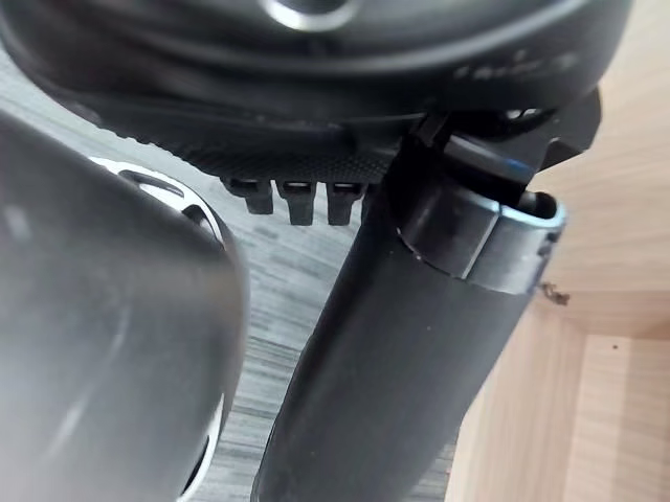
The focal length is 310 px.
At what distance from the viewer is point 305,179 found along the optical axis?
0.292 feet

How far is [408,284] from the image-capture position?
0.049m

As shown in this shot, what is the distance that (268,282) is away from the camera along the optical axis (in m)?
0.611

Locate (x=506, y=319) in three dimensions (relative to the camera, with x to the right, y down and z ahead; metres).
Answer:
(0.026, 0.008, 0.051)

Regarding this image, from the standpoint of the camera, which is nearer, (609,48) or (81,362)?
(609,48)

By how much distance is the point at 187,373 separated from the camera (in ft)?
0.376

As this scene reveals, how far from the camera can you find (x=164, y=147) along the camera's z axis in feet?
0.228

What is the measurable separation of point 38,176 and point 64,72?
0.060 metres

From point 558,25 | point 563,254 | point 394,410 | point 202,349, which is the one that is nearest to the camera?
point 558,25

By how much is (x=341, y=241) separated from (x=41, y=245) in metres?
0.602

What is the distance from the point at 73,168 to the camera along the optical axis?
0.297 ft

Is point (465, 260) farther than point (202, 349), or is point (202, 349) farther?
point (202, 349)

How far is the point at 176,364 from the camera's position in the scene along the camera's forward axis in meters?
0.110

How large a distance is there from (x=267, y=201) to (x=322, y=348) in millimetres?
97

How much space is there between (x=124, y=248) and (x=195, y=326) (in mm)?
37

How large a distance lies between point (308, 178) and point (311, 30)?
55mm

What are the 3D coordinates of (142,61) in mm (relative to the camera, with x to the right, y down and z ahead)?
(-25, -26, 39)

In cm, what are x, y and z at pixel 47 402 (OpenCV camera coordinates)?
(-7.5, 3.3, 7.7)

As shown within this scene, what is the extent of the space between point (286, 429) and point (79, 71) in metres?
0.071

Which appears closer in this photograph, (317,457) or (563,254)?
(317,457)

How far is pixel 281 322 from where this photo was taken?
0.618 metres

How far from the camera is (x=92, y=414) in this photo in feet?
0.280

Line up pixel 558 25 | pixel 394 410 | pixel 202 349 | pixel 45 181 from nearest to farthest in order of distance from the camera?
pixel 558 25 < pixel 394 410 < pixel 45 181 < pixel 202 349
